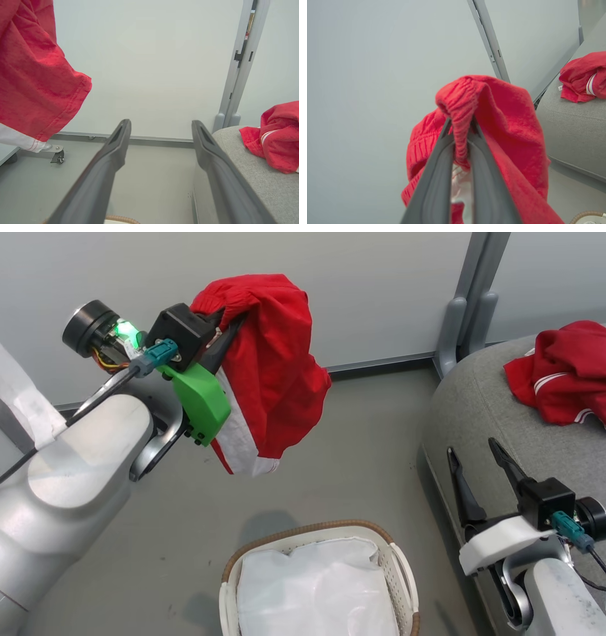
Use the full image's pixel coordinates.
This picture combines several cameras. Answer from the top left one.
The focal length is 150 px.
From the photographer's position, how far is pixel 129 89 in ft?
2.26

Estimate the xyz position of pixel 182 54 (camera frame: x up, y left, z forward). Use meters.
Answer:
(0.219, -0.127, 0.599)

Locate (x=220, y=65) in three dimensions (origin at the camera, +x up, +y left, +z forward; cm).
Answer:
(17.8, -27.3, 60.0)

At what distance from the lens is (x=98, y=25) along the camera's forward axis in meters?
0.59

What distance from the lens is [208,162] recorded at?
0.08 meters

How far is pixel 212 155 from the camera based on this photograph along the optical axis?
0.08m

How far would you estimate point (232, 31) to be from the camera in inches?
21.56

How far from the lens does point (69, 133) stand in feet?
2.78

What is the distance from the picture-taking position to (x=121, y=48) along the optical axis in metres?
0.61

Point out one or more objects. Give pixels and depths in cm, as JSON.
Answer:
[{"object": "castor", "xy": [57, 157], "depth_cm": 75.8}]

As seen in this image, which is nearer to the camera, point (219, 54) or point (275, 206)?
point (275, 206)

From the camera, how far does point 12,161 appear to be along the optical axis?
0.78 metres

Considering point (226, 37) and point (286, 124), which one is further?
point (226, 37)

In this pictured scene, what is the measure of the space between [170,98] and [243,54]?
31.6 centimetres

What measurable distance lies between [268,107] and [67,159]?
3.211 ft

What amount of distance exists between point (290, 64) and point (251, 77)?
0.460ft

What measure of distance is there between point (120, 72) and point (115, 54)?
7.0 cm

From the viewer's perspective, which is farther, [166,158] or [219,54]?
[166,158]
